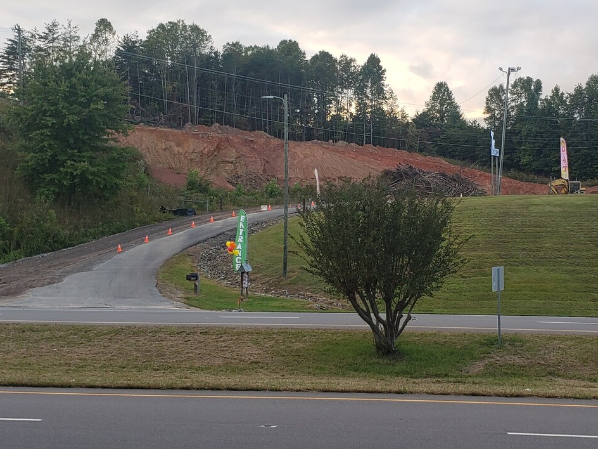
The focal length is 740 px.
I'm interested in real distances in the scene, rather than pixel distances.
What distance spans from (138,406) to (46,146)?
45.2 m

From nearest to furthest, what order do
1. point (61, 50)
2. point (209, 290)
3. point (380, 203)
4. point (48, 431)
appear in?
1. point (48, 431)
2. point (380, 203)
3. point (209, 290)
4. point (61, 50)

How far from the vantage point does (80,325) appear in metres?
24.4

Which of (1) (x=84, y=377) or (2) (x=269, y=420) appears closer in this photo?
(2) (x=269, y=420)

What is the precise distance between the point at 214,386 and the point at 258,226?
38.8m

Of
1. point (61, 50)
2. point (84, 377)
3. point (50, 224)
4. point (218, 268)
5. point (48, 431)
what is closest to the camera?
point (48, 431)

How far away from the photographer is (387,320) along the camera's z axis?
1986 cm

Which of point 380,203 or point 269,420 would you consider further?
point 380,203

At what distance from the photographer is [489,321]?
81.7 feet

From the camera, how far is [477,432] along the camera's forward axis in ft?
35.8

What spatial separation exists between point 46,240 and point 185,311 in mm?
23489

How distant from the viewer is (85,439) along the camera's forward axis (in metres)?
11.1

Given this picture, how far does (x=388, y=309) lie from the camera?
19808 mm

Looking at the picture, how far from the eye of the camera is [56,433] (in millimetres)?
11489

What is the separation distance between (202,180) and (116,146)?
64.2 ft

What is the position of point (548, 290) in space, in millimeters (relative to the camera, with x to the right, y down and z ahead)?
(10689, 2862, 30871)

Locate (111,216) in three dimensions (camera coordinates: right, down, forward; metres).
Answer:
(-13.54, -0.66, 56.60)

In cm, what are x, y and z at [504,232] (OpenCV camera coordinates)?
(1144, 46, 4016)

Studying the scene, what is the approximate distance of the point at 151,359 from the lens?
20.3m

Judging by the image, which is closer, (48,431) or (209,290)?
(48,431)

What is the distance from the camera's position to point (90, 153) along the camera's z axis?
2203 inches

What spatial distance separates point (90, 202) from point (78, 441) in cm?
4779

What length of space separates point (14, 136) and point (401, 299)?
53.2 metres
